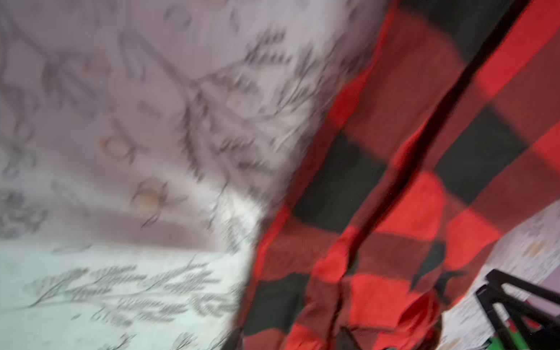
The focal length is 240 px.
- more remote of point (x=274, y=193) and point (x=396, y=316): Point (x=396, y=316).
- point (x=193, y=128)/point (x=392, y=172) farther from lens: Point (x=392, y=172).
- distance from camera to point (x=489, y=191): 128 millimetres.
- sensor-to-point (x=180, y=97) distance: 85 millimetres.
